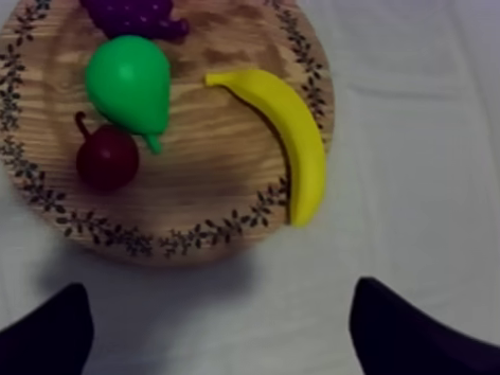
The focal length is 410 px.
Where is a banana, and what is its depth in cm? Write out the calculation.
Location: (254, 85)
Edges: (242, 71), (321, 201)
Span in the image = sqrt((321 - 242)^2 + (201 - 71)^2) = 152 px
Real span ≈ 12.5 cm
Depth = focal length * real span / span in the image = 410 * 12.5 / 152 = 33.7 cm
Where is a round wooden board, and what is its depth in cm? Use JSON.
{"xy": [200, 207], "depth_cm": 32.5}
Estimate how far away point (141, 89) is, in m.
0.276
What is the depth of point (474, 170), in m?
0.437
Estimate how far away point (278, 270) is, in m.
0.349
